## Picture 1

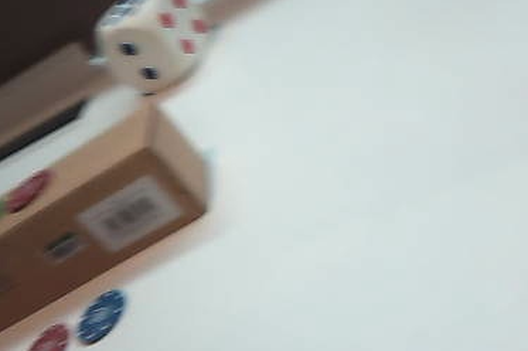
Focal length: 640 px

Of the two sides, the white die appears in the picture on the left.
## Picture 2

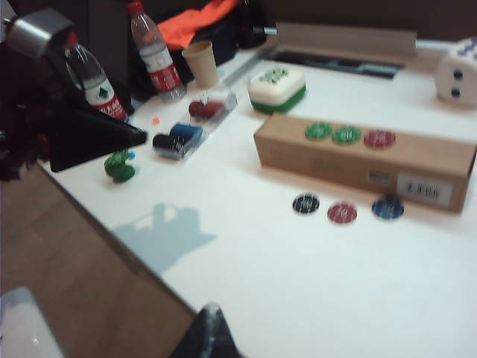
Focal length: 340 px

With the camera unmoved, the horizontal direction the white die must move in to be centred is left.
